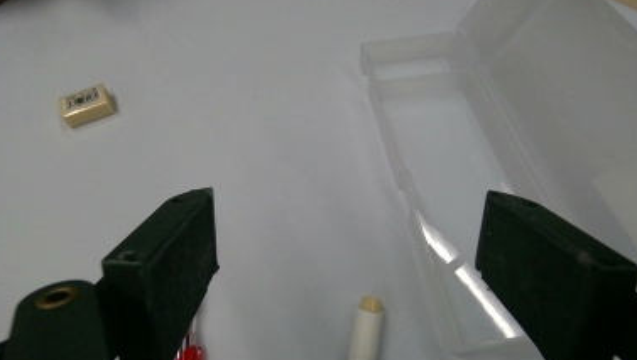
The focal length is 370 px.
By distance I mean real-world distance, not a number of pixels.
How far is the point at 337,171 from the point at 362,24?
156 millimetres

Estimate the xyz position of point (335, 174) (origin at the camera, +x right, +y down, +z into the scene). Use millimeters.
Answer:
(11, -3, 233)

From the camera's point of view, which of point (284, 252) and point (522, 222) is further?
point (284, 252)

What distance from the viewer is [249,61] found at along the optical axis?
0.296 meters

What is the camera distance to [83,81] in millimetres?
290

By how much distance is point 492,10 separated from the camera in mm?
275

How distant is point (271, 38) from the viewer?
1.024 ft

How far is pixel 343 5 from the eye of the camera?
0.334 m

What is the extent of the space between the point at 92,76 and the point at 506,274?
325 millimetres

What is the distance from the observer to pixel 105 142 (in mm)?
254

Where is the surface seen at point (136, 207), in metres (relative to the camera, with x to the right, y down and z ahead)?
(-0.113, 0.017, 0.224)

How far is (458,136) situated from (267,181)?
13.0 cm

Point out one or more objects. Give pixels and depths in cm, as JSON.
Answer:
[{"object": "open case", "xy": [450, 190], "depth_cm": 22.4}, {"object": "white pencil", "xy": [364, 342], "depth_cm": 16.9}]

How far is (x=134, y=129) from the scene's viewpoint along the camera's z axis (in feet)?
0.853

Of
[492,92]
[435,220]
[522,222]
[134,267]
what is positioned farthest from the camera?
[492,92]

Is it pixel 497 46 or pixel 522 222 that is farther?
pixel 497 46

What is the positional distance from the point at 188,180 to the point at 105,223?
55mm

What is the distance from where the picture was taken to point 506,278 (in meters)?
0.089
